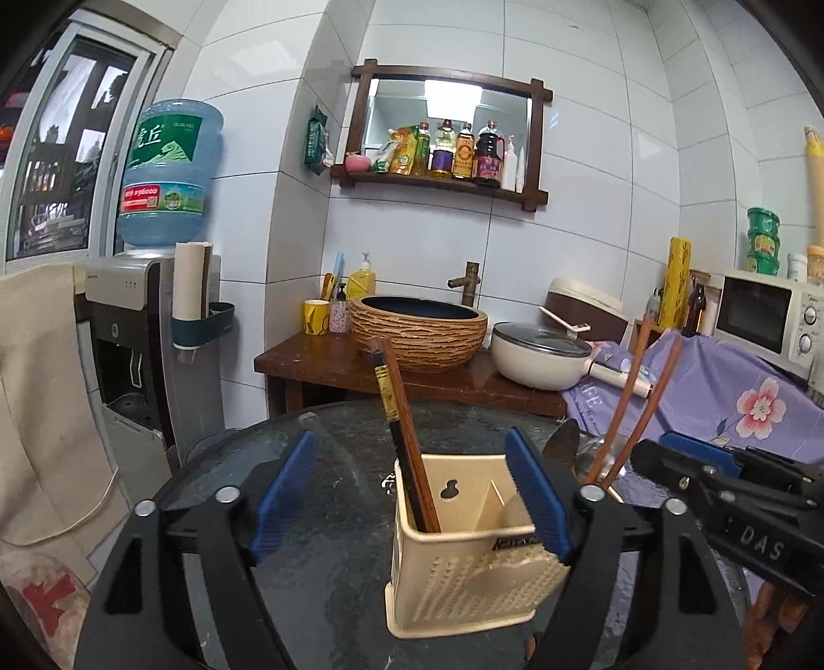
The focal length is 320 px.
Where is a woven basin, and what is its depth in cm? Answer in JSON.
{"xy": [433, 336], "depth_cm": 72.8}
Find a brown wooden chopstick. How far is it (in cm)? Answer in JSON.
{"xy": [416, 482], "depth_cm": 18.2}
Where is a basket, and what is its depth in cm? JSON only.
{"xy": [484, 573], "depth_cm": 14.9}
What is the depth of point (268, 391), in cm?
83.2
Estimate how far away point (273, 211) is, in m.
0.705
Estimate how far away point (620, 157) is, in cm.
91.3
